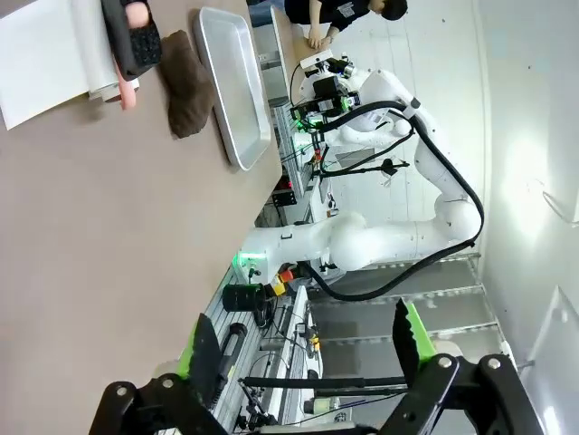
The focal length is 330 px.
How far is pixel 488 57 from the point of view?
8.829 ft

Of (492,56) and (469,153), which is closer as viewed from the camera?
(492,56)

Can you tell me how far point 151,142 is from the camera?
0.405m

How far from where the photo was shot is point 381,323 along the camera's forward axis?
3450 mm

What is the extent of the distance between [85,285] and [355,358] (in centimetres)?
318.7

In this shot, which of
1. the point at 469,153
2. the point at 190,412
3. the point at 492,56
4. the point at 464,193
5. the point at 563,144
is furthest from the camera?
the point at 469,153

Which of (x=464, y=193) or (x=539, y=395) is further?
(x=539, y=395)

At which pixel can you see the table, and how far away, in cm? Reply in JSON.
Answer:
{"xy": [91, 227], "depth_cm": 29.5}

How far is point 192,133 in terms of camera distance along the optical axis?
475 mm

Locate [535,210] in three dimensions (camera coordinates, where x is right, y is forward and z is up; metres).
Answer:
(2.088, 2.313, 0.206)

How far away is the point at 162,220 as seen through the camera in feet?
1.393

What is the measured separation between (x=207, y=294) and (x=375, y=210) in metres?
3.659

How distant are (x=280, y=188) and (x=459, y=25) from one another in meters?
2.769

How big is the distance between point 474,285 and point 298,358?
128.63 inches

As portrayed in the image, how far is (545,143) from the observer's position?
1.996 meters

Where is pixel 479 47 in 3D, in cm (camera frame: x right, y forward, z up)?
(204.3, 280.1, 206.8)

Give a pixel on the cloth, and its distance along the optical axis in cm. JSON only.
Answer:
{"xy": [185, 82], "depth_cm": 43.0}

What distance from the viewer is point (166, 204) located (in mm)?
436

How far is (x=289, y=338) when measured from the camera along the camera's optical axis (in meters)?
1.186
